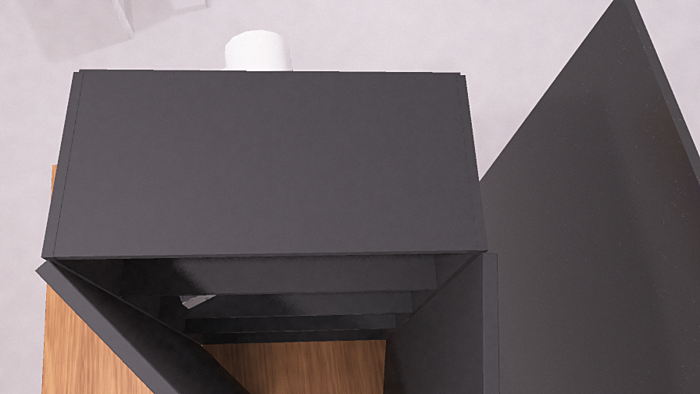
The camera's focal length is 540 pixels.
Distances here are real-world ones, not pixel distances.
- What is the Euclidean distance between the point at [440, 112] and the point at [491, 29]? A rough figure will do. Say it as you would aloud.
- Two hundred twenty-four centimetres.
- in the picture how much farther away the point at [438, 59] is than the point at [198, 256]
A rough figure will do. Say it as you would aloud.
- Two hundred three centimetres.
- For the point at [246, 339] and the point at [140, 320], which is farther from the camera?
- The point at [246, 339].
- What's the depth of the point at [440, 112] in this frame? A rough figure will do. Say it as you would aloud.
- Fifty-five centimetres.
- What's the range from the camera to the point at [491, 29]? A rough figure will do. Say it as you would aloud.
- Two hundred sixty centimetres.
